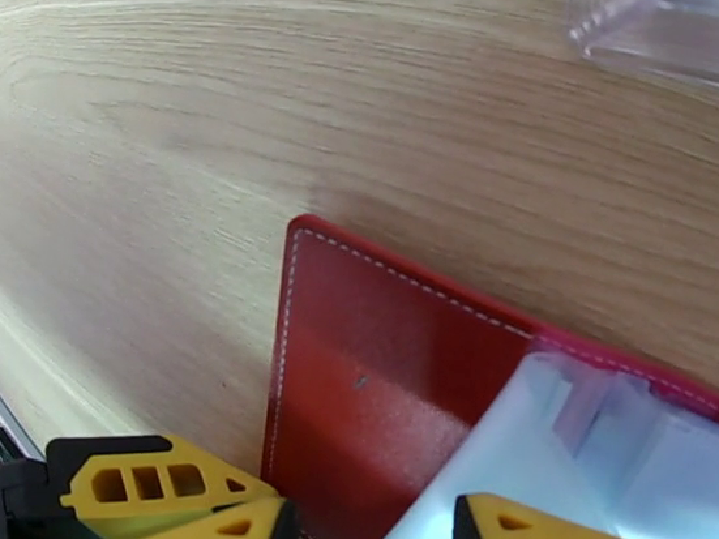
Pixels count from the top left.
**Which side of the photo is the pale pocket leaf near (520, 477) not on, left or right?
[a] right
[b] left**
[b]

**If this photo were rotated 90 degrees counterclockwise, would the pale pocket leaf near (520, 477) end up nearer the bottom or top?
[a] top
[b] bottom**
[a]

